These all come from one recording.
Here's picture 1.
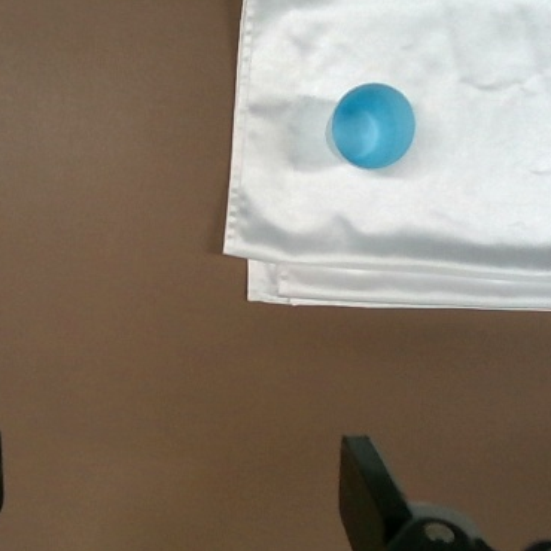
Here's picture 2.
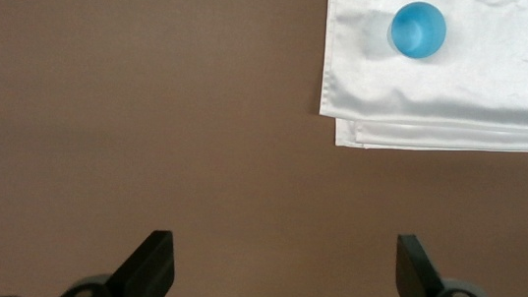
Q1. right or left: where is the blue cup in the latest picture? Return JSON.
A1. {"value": "right"}

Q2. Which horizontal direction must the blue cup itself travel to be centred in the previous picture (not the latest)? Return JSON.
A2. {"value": "left"}

